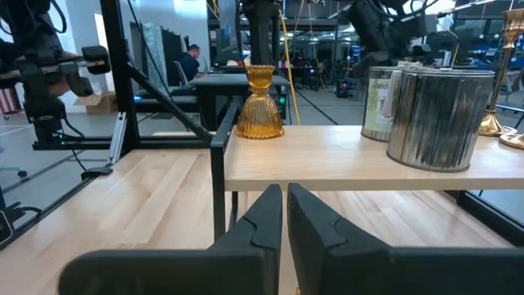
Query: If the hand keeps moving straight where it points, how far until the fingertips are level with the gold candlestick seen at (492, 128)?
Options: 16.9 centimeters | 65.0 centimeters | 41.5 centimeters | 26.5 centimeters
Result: 26.5 centimeters
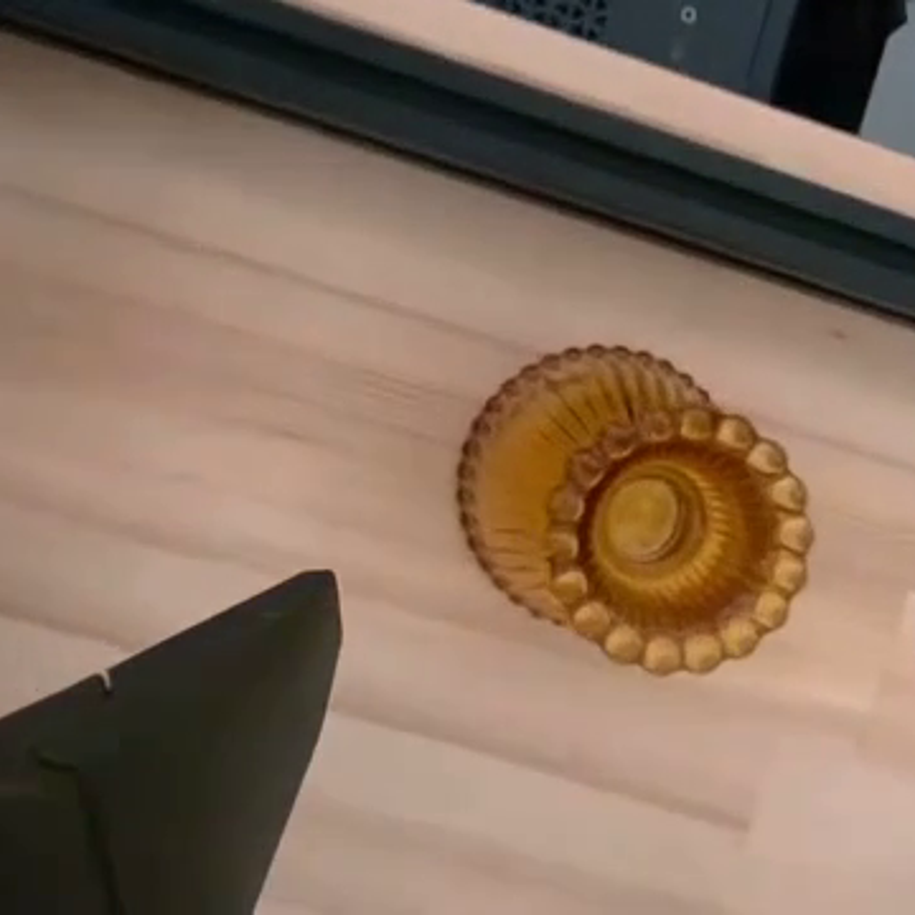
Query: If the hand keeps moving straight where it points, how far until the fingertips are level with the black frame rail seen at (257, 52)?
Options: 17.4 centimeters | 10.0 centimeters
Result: 10.0 centimeters
